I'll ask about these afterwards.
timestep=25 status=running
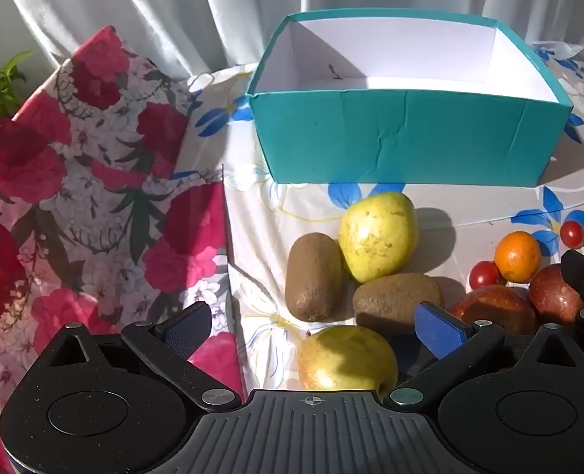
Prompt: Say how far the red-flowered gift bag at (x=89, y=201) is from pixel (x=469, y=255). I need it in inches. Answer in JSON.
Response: {"answer_in": 14.3}

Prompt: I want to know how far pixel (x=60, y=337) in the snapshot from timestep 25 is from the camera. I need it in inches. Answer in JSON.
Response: {"answer_in": 3.0}

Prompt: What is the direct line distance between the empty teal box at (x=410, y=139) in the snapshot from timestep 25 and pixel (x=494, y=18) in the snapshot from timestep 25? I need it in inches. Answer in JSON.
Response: {"answer_in": 17.8}

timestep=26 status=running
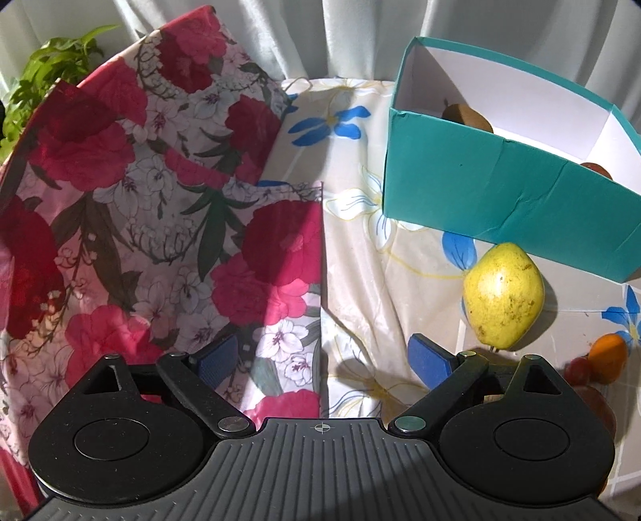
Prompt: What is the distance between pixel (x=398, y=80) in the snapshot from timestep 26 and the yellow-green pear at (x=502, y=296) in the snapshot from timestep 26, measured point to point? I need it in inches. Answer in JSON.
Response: {"answer_in": 6.9}

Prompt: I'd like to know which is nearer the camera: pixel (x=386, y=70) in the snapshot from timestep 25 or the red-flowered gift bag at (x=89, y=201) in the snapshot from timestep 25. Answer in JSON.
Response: {"answer": "red-flowered gift bag at (x=89, y=201) in the snapshot from timestep 25"}

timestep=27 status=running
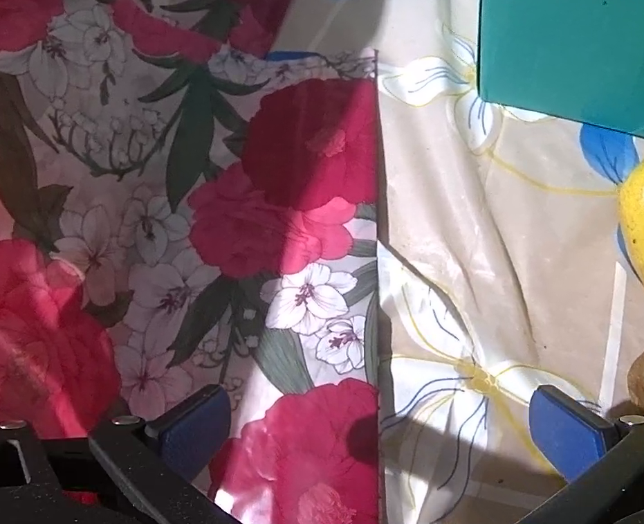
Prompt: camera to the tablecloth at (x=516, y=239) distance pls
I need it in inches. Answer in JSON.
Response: {"answer_in": 8.6}

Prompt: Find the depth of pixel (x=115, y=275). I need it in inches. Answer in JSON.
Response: {"answer_in": 9.0}

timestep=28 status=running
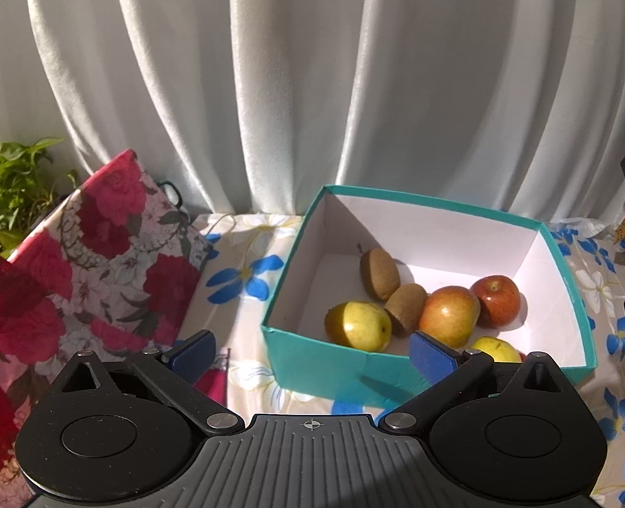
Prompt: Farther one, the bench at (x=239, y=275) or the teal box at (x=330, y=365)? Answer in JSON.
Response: {"answer": "bench"}

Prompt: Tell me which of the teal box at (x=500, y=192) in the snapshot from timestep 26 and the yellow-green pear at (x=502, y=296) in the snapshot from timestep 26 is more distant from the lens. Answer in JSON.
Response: {"answer": "teal box"}

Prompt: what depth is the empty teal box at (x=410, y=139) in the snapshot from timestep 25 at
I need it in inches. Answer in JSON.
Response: {"answer_in": 9.9}

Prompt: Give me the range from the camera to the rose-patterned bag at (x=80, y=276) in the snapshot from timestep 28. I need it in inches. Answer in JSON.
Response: {"answer_in": 9.3}

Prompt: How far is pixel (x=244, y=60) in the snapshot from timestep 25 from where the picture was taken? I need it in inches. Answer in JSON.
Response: {"answer_in": 19.1}

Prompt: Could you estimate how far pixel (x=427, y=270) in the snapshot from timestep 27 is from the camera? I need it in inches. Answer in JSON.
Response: {"answer_in": 8.6}

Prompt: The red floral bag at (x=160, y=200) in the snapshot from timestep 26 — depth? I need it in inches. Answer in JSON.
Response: {"answer_in": 8.6}

